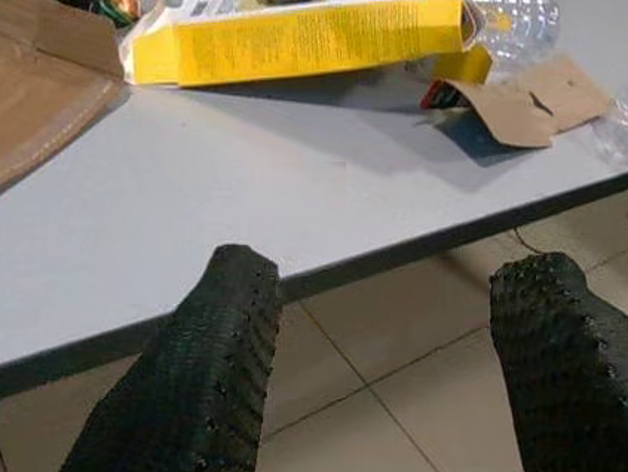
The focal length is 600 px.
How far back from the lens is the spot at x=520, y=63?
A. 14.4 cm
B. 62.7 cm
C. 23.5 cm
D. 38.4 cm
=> D. 38.4 cm
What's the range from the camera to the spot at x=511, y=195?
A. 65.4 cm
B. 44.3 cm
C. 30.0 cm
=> C. 30.0 cm
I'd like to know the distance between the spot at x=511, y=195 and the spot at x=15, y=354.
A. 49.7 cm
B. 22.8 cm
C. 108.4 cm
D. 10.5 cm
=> B. 22.8 cm
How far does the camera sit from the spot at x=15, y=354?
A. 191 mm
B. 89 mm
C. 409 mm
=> A. 191 mm
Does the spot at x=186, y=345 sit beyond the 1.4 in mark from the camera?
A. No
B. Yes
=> B. Yes
